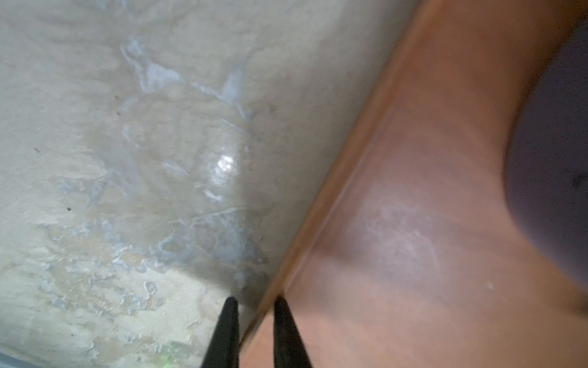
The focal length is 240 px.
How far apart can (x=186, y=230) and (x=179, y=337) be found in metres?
0.064

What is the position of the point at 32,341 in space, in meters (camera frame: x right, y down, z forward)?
(-0.153, 0.087, 0.124)

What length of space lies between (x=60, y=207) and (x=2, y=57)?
0.050 m

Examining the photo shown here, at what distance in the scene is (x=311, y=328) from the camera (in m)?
0.102

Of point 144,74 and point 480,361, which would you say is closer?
point 144,74

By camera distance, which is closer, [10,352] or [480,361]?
[480,361]

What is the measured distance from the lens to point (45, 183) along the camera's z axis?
7.9 cm

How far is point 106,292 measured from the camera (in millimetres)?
103

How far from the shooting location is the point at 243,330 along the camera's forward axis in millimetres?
109

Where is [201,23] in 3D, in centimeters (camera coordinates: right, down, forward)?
(-2.4, -3.9, 5.8)

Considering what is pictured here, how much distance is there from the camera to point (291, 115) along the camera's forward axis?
6.8 centimetres

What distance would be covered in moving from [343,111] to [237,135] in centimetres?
3.1

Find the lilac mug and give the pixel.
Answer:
(572, 138)

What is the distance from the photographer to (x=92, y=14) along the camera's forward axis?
0.057 meters

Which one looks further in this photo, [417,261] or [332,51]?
[417,261]

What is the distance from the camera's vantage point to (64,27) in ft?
0.190

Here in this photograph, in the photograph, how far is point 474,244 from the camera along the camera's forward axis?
8.3 centimetres

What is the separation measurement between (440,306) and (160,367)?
14.2 cm
